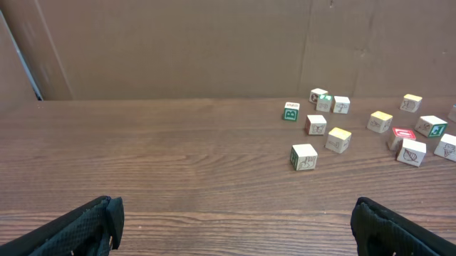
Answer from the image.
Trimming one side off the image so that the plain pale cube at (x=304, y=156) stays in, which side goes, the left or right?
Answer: left
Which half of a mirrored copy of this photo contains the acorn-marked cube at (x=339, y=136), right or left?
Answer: left
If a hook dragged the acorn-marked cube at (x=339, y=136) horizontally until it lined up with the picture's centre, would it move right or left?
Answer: left
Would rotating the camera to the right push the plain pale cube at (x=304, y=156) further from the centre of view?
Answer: no
